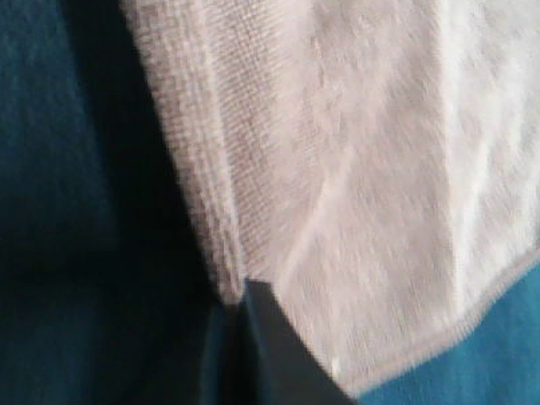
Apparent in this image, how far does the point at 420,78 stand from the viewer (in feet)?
0.63

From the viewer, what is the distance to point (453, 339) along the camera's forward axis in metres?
0.24

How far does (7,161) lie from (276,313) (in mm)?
53

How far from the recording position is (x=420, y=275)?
0.680 ft

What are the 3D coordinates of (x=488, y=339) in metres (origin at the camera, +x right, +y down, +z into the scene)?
(0.082, 0.051, 0.261)

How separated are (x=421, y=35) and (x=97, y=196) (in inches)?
4.30

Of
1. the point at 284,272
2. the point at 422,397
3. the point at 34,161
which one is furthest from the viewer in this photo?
the point at 422,397

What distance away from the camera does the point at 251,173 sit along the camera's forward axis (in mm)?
146

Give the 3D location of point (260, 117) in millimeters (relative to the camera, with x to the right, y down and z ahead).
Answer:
(-2, -19, 148)

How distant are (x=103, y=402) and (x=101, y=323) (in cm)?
1.6

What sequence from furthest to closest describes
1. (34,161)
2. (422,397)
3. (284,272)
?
1. (422,397)
2. (284,272)
3. (34,161)

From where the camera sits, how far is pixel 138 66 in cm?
12.9

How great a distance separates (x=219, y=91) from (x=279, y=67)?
0.072ft

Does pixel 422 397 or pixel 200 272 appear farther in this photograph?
pixel 422 397

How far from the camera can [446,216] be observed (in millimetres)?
209

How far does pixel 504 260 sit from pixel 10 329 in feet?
0.61

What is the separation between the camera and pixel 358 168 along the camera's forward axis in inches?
7.25

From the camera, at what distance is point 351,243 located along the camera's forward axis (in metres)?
0.19

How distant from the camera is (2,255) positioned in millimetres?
115

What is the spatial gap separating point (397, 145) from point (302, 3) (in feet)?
0.18

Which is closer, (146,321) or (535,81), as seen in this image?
(146,321)

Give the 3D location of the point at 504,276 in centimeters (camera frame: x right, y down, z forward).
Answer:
(8.7, 2.7, 25.6)
